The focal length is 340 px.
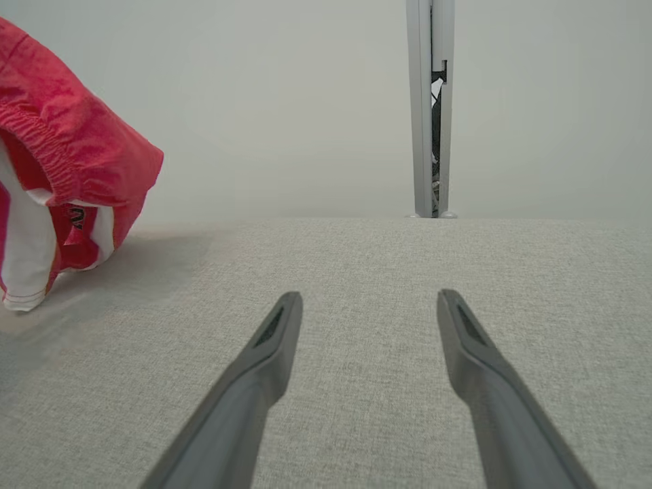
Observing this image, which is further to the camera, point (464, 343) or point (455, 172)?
point (455, 172)

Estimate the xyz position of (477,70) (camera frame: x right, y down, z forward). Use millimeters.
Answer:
(241, -279, 529)

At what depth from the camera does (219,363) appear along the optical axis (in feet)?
0.72

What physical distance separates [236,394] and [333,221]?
0.34 meters

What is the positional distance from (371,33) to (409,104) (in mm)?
123

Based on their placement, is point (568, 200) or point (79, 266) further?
point (568, 200)

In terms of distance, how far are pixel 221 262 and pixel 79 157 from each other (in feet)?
0.45

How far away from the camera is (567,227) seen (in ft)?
1.05

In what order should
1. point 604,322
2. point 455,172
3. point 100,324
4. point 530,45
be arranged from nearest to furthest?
1. point 604,322
2. point 100,324
3. point 530,45
4. point 455,172

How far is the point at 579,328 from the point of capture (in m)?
0.19

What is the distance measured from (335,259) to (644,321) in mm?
236

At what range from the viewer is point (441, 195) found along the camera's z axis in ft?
2.13

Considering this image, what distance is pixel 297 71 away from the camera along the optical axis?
0.61 m

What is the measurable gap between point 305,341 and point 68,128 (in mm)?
219

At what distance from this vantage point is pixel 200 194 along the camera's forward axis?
80.7cm

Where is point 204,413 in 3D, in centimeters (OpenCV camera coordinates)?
(-2.4, 3.3, 6.6)

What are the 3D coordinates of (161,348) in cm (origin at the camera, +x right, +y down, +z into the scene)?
(-11.6, 7.4, 24.5)

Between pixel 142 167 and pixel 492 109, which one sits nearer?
pixel 142 167

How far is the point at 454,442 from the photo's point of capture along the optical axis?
0.15 m

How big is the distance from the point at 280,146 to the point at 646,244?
1.958 feet

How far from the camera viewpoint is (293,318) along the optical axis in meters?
0.10

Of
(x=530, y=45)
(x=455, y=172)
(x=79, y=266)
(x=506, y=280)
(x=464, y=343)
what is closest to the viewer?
(x=464, y=343)

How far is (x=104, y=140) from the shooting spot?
27.4cm
